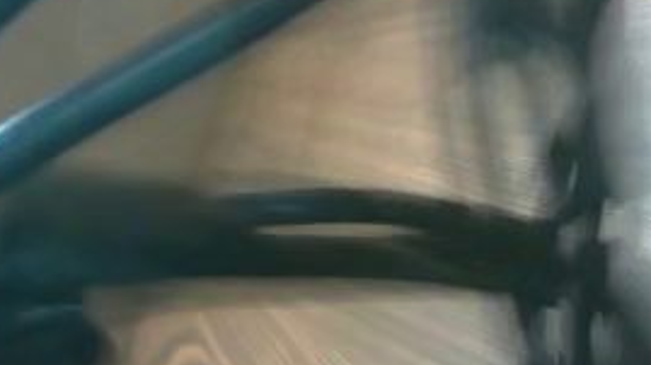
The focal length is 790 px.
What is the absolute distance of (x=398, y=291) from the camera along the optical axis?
492mm

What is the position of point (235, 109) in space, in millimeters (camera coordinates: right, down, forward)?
(-93, -78, 840)

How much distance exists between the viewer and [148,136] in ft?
2.86

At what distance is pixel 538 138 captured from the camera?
415 mm

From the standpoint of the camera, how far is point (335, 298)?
55.3 centimetres

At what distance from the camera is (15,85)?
2.638 ft

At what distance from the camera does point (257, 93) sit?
79.8 centimetres

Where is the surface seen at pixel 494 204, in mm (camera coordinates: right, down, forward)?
(95, 12, 433)

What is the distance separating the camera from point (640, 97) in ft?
1.19

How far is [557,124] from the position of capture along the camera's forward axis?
40.3 cm

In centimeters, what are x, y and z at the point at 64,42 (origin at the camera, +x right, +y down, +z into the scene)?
(-26.6, -14.5, 81.6)

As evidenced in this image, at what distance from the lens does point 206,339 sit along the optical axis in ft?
2.38
